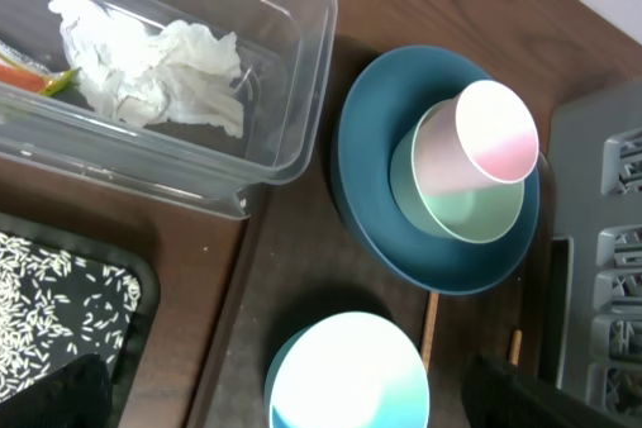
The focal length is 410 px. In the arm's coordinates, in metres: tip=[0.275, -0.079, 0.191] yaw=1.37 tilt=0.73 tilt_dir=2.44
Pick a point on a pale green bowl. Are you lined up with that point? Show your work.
Pale green bowl: pixel (472, 215)
Going straight down, the gripper lands at: (164, 323)
Gap right in the image: about 0.241 m
Gap up in the image: about 0.086 m
Image right, in the arm's axes = (cos(yaw), sin(yaw)) = (cos(1.37), sin(1.37)) = (0.199, 0.980)
Image up, in the arm's axes = (-sin(yaw), cos(yaw)) = (-0.980, 0.199)
Move = gap right * image right + gap up * image up = 0.241 * (0.199, 0.980) + 0.086 * (-0.980, 0.199) = (-0.036, 0.253) m
Target = tip + move = (0.275, -0.079) + (-0.036, 0.253) = (0.239, 0.174) m
Distance to move = sqrt((-0.036)^2 + 0.253^2) = 0.256 m
Lined up (within 0.02 m)? 0.256 >= 0.02, so no
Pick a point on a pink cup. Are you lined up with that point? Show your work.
Pink cup: pixel (478, 137)
Going straight down, the gripper lands at: (164, 323)
Gap right in the image: about 0.209 m
Gap up in the image: about 0.135 m
Image right, in the arm's axes = (cos(yaw), sin(yaw)) = (cos(1.37), sin(1.37)) = (0.199, 0.980)
Image up, in the arm's axes = (-sin(yaw), cos(yaw)) = (-0.980, 0.199)
Move = gap right * image right + gap up * image up = 0.209 * (0.199, 0.980) + 0.135 * (-0.980, 0.199) = (-0.091, 0.232) m
Target = tip + move = (0.275, -0.079) + (-0.091, 0.232) = (0.184, 0.153) m
Distance to move = sqrt((-0.091)^2 + 0.232^2) = 0.249 m
Lined up (within 0.02 m)? 0.249 >= 0.02, so no
